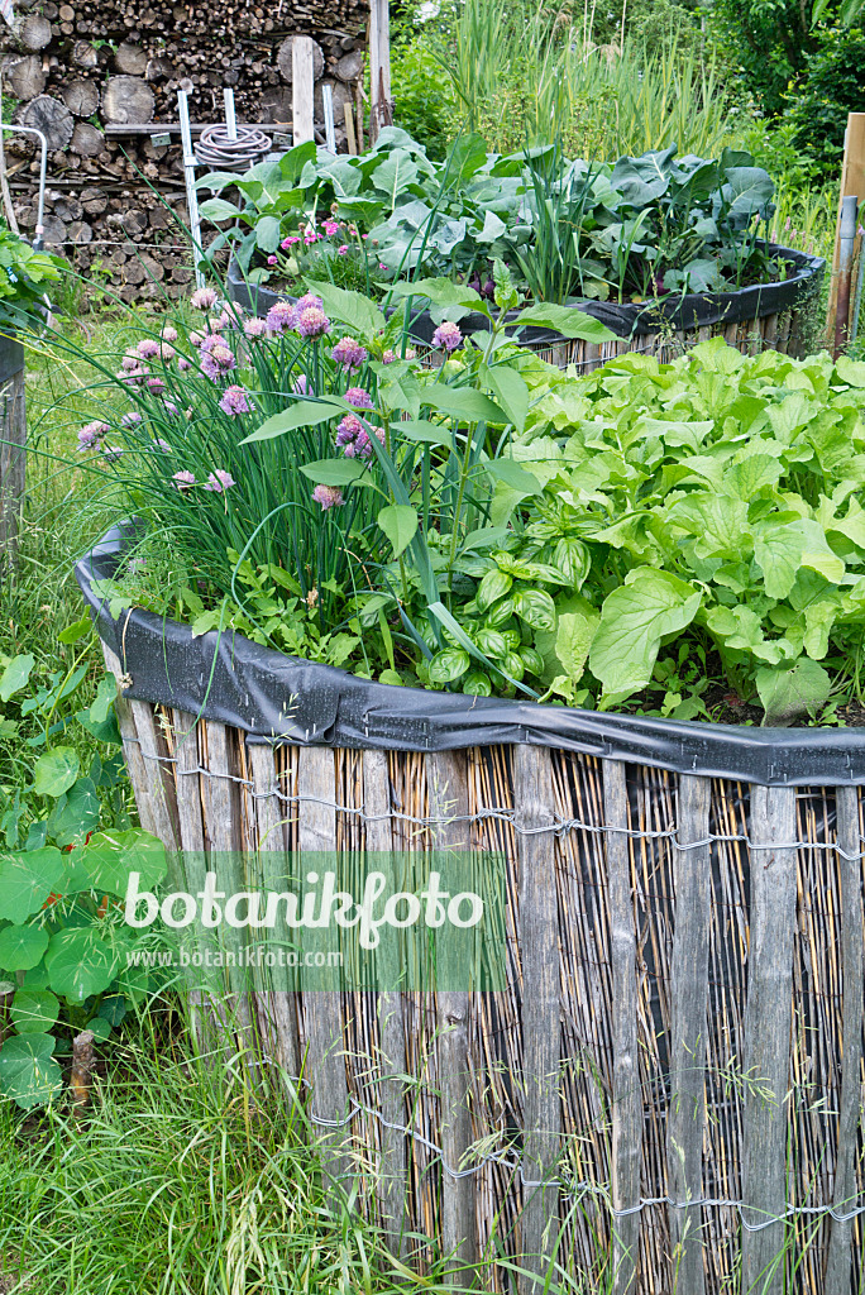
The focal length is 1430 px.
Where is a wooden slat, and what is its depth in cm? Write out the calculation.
Position in the image: (453, 1027)
Endpoints: (445, 751), (462, 1284)
Size in pixels = √((462 − 445)² + (1284 − 751)²) = 533 px
Physical size ≈ 82.0 cm
Depth = focal length × physical size ÷ size in pixels = 1430 × 82.0 ÷ 533 = 220.0 cm
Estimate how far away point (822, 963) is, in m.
2.115
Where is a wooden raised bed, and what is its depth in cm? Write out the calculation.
Position in the image: (650, 323)
Endpoints: (235, 302), (811, 318)
Size in pixels = √((811 − 235)² + (318 − 302)²) = 576 px
Physical size ≈ 154.7 cm
Depth = focal length × physical size ÷ size in pixels = 1430 × 154.7 ÷ 576 = 384.1 cm
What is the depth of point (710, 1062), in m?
2.140
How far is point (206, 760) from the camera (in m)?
2.312
